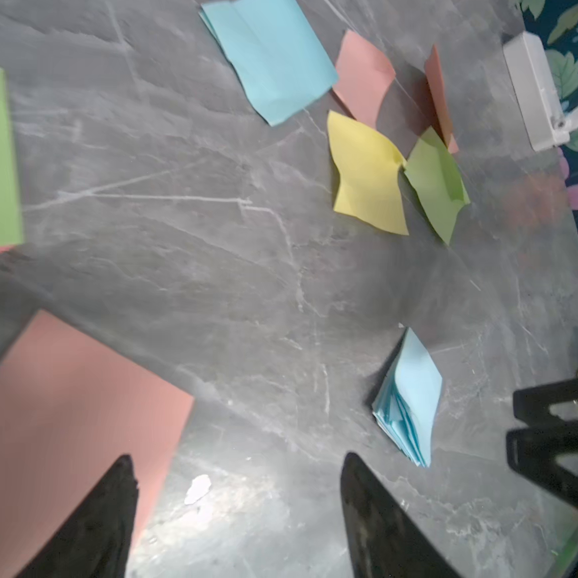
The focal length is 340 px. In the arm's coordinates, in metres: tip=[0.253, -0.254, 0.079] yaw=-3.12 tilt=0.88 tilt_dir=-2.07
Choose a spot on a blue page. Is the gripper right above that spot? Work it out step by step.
Blue page: pixel (262, 31)
Going straight down, the gripper lands at: (170, 436)
Offset right in the picture ~ 0.044 m
Offset up in the picture ~ 0.228 m
Picture right, in the arm's axes = (cos(yaw), sin(yaw)) = (cos(-3.12), sin(-3.12)) = (-1.000, -0.022)
Picture up, in the arm's axes = (-sin(yaw), cos(yaw)) = (0.022, -1.000)
Move = offset right * picture right + offset up * picture up = 0.044 * (-1.000, -0.022) + 0.228 * (0.022, -1.000) = (-0.039, -0.229) m
Goal = tip + move = (0.253, -0.254) + (-0.039, -0.229) = (0.214, -0.483) m
Length of the move = sqrt((-0.039)**2 + (-0.229)**2) = 0.232 m
Lined up (within 0.02 m)? 0.232 >= 0.02, so no
